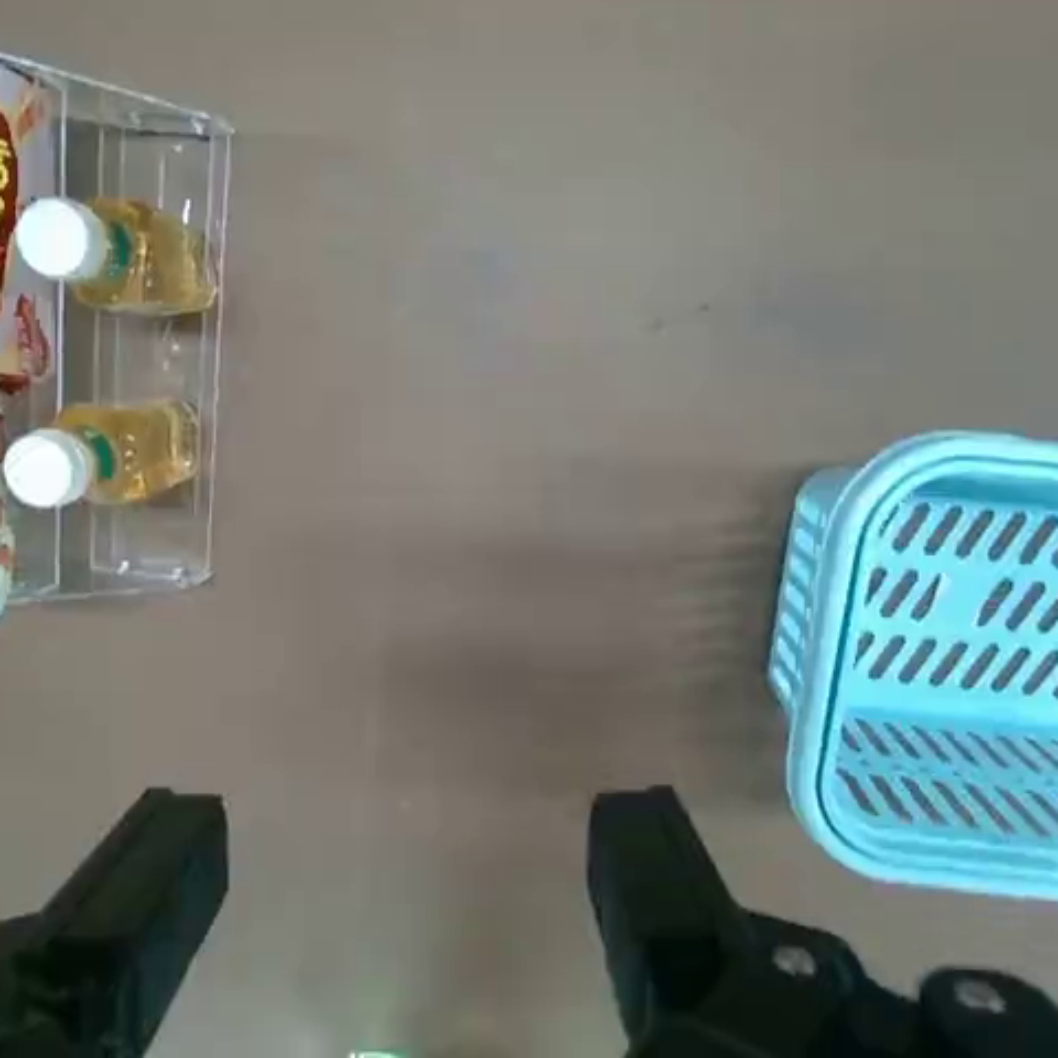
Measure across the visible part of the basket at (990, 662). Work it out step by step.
Actual size ≈ 23.7 cm
Edges: (966, 430), (966, 889)
Size in pixels = 889 - 430 = 459 px
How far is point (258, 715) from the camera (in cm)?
64.1
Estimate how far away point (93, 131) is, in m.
0.567
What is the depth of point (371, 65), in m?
0.553
